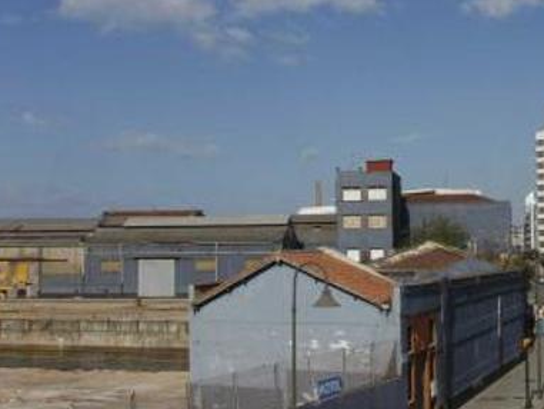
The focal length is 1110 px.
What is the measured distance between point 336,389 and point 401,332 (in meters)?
5.91

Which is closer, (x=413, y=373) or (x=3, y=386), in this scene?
(x=413, y=373)

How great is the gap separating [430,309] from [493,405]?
724 centimetres

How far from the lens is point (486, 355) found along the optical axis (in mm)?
51253

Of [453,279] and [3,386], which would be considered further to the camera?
[3,386]

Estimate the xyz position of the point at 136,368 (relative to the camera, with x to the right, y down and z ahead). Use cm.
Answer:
(-937, 1143, 7985)

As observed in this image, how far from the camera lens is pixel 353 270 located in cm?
3898

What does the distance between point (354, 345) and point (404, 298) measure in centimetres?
231

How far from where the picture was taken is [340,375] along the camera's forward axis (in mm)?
34818

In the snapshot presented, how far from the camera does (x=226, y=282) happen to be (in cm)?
4083

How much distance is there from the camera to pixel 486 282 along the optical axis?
51.4m

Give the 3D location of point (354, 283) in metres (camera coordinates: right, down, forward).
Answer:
(2.82, 2.70, 37.88)

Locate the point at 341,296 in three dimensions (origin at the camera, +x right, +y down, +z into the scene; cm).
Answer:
(238, 313, 3788)

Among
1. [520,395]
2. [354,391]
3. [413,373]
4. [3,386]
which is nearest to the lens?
[354,391]

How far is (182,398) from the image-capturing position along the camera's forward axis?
134ft

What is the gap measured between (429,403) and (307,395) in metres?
8.34

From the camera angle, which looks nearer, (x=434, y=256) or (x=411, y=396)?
(x=411, y=396)

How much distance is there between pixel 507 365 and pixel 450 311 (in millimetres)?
16407

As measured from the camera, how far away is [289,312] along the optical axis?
128ft

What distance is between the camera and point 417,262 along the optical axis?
51006 millimetres

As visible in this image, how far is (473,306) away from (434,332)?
7.82 meters

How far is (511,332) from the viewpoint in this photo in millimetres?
59781

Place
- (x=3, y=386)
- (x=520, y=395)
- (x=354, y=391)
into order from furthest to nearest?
(x=3, y=386) > (x=520, y=395) > (x=354, y=391)
